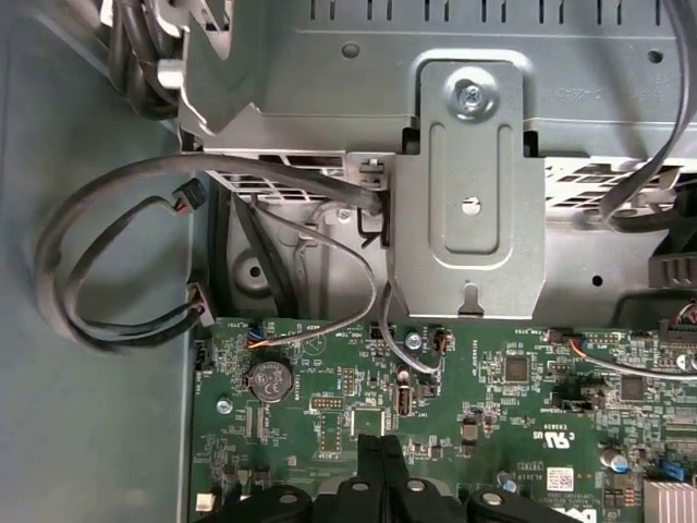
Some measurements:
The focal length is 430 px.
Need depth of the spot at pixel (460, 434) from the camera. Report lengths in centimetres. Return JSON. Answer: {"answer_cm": 21.5}
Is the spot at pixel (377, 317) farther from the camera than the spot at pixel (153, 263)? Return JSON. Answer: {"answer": true}
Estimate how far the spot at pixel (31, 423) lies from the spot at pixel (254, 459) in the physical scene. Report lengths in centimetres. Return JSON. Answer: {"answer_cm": 12.3}
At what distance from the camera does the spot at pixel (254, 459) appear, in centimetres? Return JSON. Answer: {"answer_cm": 21.6}
